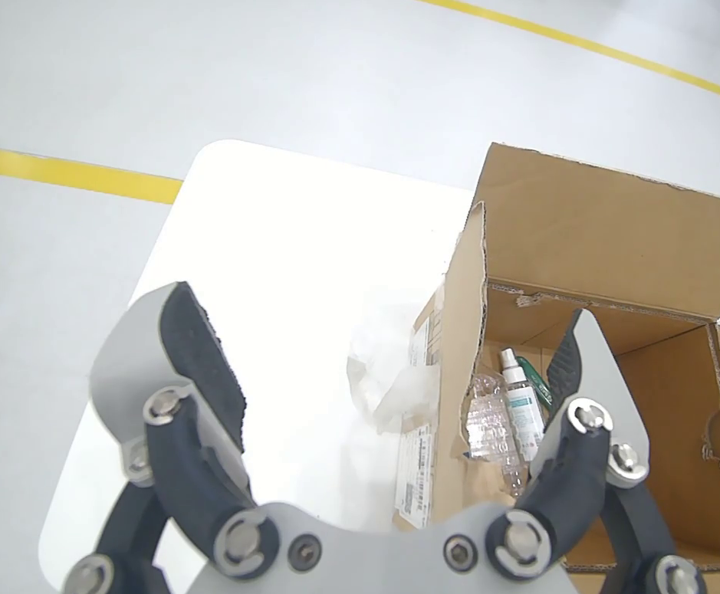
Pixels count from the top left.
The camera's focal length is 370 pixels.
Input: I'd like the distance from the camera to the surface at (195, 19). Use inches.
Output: Around 60.3 inches.
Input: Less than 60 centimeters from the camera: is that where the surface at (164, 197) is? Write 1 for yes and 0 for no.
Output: 0
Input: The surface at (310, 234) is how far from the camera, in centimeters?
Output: 52.5 centimeters, roughly.
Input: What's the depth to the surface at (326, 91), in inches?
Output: It's about 57.6 inches away.
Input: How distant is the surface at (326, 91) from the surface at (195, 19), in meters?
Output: Approximately 0.666 meters.
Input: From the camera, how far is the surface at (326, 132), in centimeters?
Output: Roughly 138.6 centimeters.
